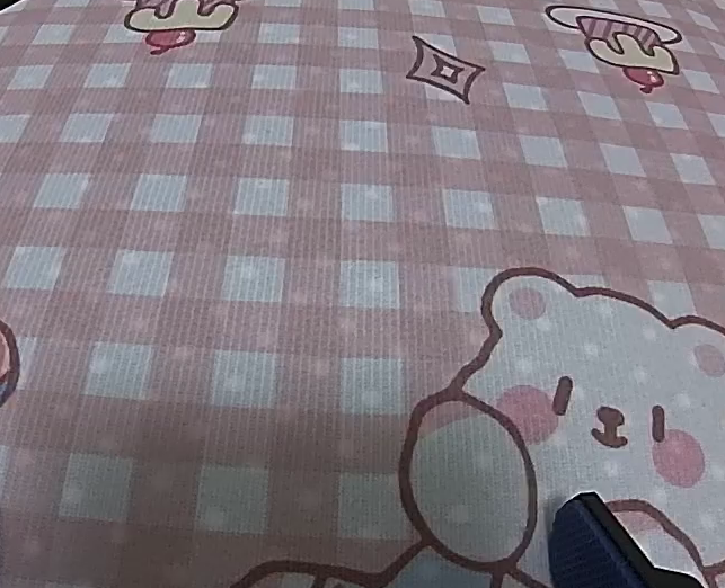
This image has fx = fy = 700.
Measure how far the surface at <307, 85> and the surface at <546, 569> are from each other. (in centimeters) Just the number.
13.6
Which sits further from the lens, the surface at <546, 569> or the surface at <687, 177>?
surface at <687, 177>
Judging from the image, how far is the surface at <37, 59> from the surface at <7, 168> in centimeters? Just the number.
5.1
dist the surface at <687, 177> to the surface at <105, 519> in centimeters? Just the number.
16.9
What depth would a depth sensor at the camera report for the surface at <37, 59> in centimeters? Just the number.
18.6
More than 6 cm between the camera and the surface at <7, 168>? (yes/no)
Yes
Where along the depth axis is the surface at <71, 377>, counting from the camera in centimeters? Just the number.
12.3
Distance of the surface at <307, 85> from the lens in centimeters? Just the number.
18.5
